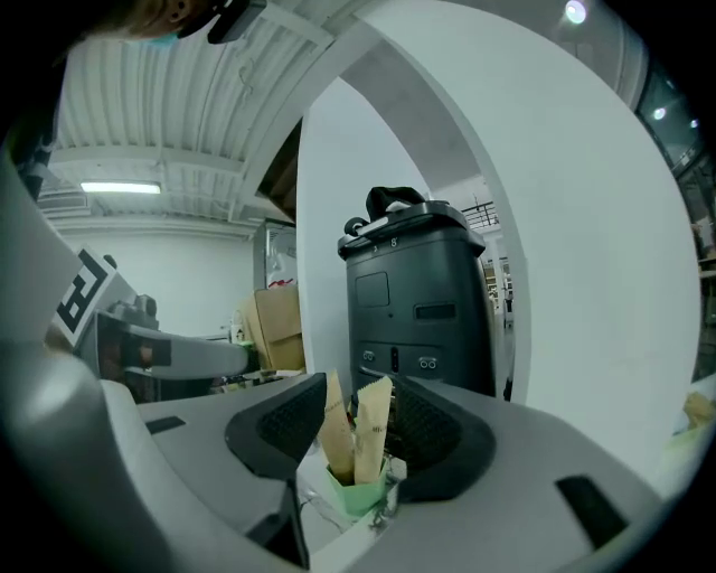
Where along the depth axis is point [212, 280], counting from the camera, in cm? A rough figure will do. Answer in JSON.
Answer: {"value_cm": 242}
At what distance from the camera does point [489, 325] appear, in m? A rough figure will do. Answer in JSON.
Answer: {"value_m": 0.45}
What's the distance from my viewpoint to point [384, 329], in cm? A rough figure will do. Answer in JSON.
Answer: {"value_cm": 57}
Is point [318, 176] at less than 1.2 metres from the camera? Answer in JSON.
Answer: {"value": true}
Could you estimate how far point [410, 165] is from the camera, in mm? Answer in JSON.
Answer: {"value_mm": 2213}
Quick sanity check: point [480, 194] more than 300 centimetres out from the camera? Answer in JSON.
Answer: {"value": true}
